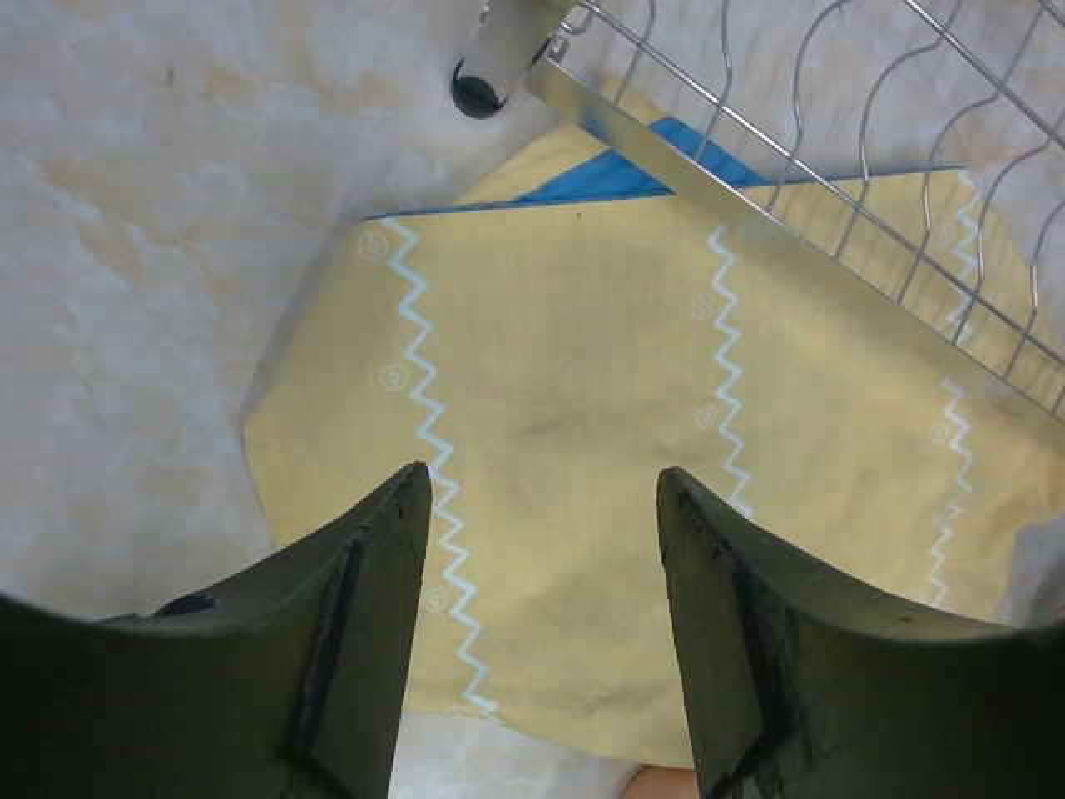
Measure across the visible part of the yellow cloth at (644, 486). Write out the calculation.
True size ~ 24.1 cm
Edges: (515, 726), (771, 251)
Size in the image = sqrt((771 - 515)**2 + (726 - 251)**2) = 540 px
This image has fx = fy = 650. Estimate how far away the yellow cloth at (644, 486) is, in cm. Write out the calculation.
Depth = focal length * true size / size in the image = 650 * 24.1 / 540 = 29.0 cm
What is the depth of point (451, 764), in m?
0.30
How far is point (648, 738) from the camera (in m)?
0.32
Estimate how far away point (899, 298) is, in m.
0.32
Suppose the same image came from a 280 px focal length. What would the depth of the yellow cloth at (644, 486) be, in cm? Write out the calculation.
Depth = focal length * true size / size in the image = 280 * 24.1 / 540 = 12.5 cm
